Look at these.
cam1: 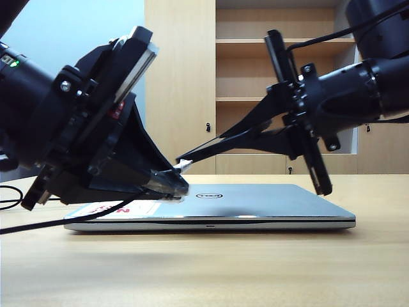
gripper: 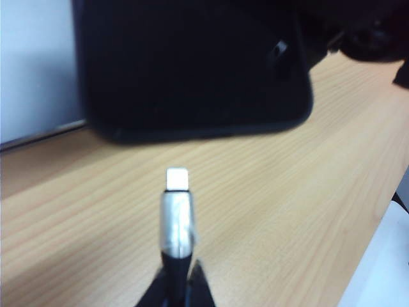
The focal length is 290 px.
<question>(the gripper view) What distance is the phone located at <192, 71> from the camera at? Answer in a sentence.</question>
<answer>Measured from the camera, the phone located at <192, 71> is 0.091 m away.</answer>
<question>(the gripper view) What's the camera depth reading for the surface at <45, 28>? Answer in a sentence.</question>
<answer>The surface at <45, 28> sits 0.160 m from the camera.</answer>
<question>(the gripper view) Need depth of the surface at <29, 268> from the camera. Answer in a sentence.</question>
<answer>The surface at <29, 268> appears at a camera distance of 0.130 m.</answer>
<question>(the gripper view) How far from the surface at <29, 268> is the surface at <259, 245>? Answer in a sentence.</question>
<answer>The estimated distance from the surface at <29, 268> to the surface at <259, 245> is 0.144 m.</answer>
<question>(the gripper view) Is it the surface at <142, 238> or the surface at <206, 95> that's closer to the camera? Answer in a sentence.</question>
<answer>In the comparison between the surface at <142, 238> and the surface at <206, 95>, the closer to the camera is the surface at <206, 95>.</answer>
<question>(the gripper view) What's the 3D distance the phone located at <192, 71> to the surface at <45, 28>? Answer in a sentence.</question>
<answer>The 3D distance between the phone located at <192, 71> and the surface at <45, 28> comes to 0.118 m.</answer>
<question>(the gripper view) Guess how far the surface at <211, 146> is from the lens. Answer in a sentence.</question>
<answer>From the look of it, the surface at <211, 146> is 0.225 m from the camera.</answer>
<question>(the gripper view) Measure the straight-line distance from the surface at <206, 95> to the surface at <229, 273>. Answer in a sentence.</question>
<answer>From the surface at <206, 95> to the surface at <229, 273> it is 0.137 m.</answer>
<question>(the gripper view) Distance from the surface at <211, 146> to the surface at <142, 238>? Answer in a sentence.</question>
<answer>The actual distance between the surface at <142, 238> and the surface at <211, 146> is close to 0.090 m.</answer>
